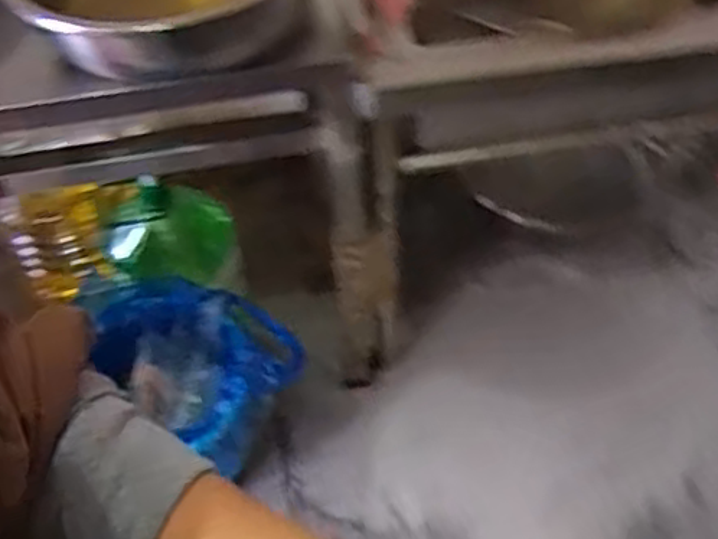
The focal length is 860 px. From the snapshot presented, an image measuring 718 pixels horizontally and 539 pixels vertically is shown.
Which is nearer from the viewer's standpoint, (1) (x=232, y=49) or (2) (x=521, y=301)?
(1) (x=232, y=49)

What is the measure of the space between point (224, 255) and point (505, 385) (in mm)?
544

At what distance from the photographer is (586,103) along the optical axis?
110.9 centimetres

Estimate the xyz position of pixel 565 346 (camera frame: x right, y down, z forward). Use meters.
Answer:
(0.363, 0.131, 1.583)

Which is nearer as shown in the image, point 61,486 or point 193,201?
point 61,486

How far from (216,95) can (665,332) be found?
3.080 feet

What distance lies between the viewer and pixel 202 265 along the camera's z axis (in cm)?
148.3

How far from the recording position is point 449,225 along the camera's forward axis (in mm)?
1651

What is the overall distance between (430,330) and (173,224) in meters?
0.520

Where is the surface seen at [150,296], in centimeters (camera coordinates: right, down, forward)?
(-32.2, 3.9, 131.8)

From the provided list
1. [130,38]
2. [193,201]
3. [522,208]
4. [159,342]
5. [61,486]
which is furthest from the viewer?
[522,208]

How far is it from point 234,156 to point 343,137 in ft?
0.463

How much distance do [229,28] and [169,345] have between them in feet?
1.729

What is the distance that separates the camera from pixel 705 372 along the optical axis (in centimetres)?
149.1

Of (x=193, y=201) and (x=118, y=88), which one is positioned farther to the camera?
(x=193, y=201)

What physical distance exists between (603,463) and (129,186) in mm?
894

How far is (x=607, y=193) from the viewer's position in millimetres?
1617

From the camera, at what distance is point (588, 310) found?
1.606m

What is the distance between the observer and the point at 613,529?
141.3cm

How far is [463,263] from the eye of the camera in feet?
5.493

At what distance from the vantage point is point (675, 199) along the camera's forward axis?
1612mm

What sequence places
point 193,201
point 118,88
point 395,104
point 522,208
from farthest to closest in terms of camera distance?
point 522,208 > point 193,201 > point 395,104 > point 118,88

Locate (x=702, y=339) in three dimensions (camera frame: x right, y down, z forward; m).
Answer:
(0.573, 0.111, 1.514)
